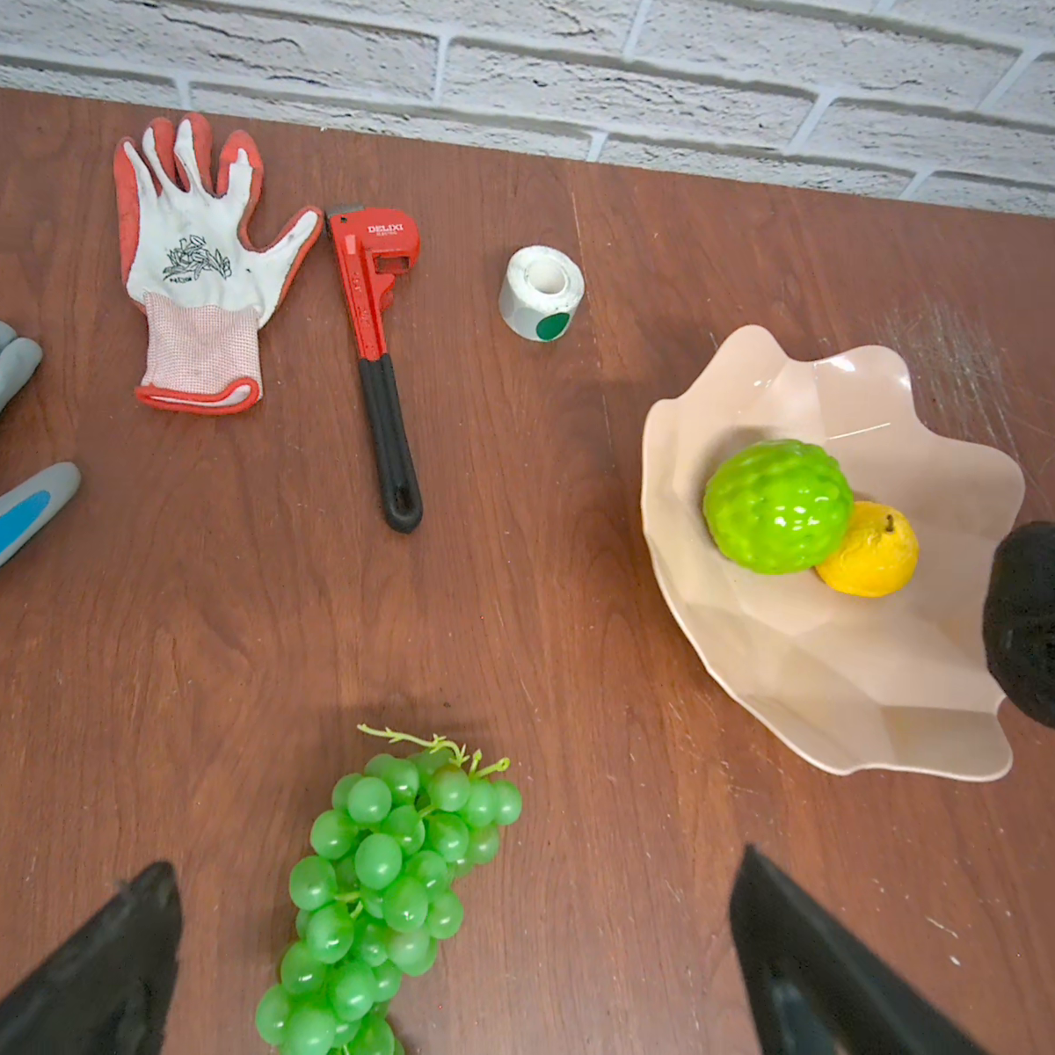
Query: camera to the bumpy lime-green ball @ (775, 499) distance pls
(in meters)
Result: I'd estimate 0.317 m.
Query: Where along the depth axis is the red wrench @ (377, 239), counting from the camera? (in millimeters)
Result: The camera is 394 mm from the red wrench @ (377, 239).
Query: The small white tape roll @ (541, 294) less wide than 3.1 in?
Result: Yes
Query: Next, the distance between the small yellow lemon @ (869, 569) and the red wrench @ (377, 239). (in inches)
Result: Around 14.2 in.
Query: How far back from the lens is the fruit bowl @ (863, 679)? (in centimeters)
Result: Close to 34.7 cm.
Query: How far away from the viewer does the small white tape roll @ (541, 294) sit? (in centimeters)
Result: Close to 39.3 cm.
